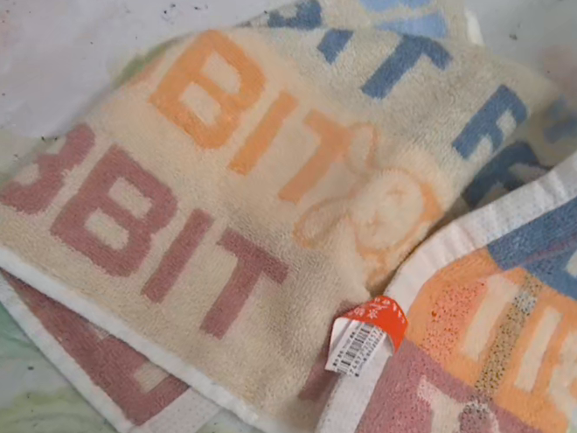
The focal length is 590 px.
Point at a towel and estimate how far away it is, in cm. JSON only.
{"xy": [227, 206], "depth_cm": 25.2}
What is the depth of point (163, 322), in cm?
23.6
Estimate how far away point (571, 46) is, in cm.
33.4
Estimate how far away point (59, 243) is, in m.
0.226
